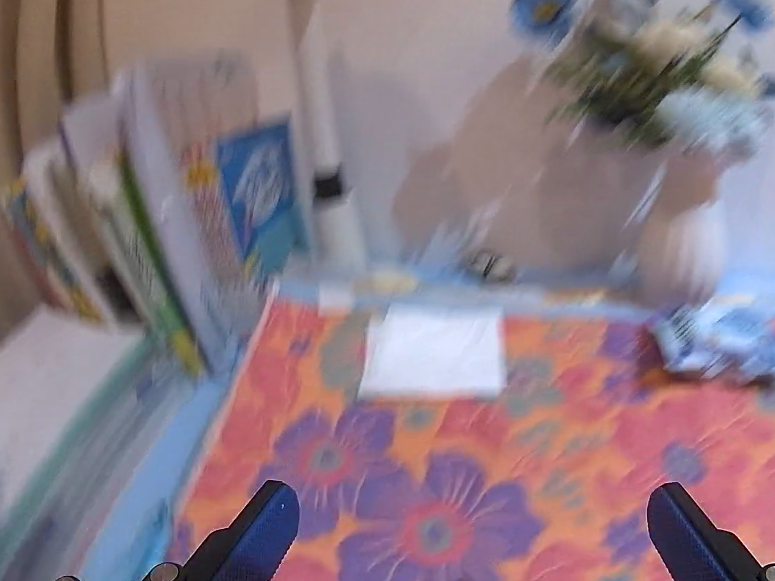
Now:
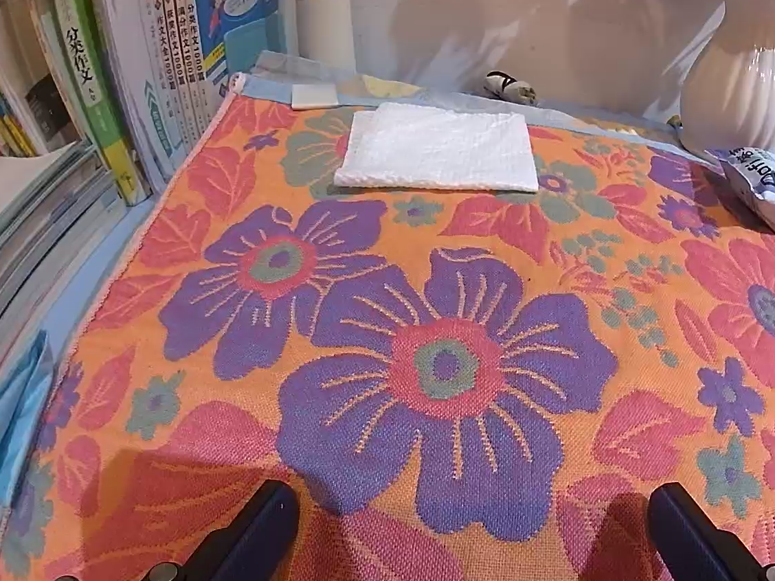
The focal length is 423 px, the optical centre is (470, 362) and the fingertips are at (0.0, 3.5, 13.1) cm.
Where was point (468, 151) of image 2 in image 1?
[453, 358]
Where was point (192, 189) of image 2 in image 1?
[254, 388]
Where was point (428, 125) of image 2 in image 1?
[424, 333]
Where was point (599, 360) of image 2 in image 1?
[532, 524]
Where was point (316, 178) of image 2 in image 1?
[346, 383]
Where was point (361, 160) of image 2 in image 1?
[377, 371]
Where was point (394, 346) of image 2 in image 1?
[405, 522]
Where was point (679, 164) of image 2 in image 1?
[629, 331]
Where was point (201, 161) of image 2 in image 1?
[257, 364]
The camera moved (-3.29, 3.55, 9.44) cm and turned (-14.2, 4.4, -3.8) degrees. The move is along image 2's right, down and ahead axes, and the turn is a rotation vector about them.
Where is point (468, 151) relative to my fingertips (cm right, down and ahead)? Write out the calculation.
In image 1: (453, 358)
Lens distortion: too large to triangulate
Depth by eye ≈ 22.2 cm
Right of the camera ≈ -0.1 cm
Down from the camera ≈ -12.1 cm
From the fingertips = (right, down, depth) - fingertips = (-0.1, -12.1, 22.2) - (0.0, 3.5, 13.1) = (-0.1, -15.6, 9.1) cm
Is that point where the fingertips would close? no
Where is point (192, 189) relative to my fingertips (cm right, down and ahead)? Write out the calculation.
In image 1: (254, 388)
Lens distortion: too large to triangulate
Depth by eye ≈ 19.1 cm
Right of the camera ≈ -16.0 cm
Down from the camera ≈ -10.0 cm
From the fingertips = (right, down, depth) - fingertips = (-16.0, -10.0, 19.1) - (0.0, 3.5, 13.1) = (-16.0, -13.5, 6.0) cm
Is that point where the fingertips would close? no
